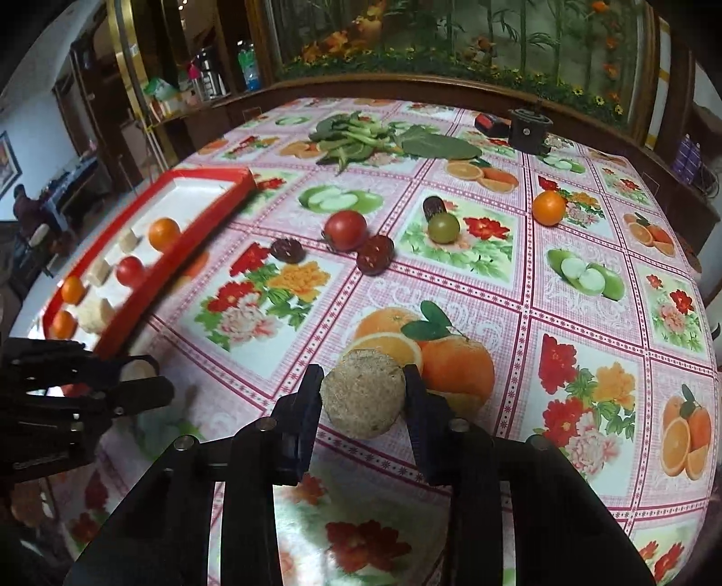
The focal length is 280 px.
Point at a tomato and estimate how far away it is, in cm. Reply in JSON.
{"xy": [344, 231], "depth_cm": 19.2}
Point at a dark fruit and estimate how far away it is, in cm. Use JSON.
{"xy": [287, 249], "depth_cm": 20.1}
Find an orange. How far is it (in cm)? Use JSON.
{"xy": [550, 206], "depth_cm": 19.6}
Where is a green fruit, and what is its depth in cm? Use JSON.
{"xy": [445, 228], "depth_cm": 19.3}
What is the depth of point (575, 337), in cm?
14.8
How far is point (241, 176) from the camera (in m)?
0.272
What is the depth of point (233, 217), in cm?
26.1
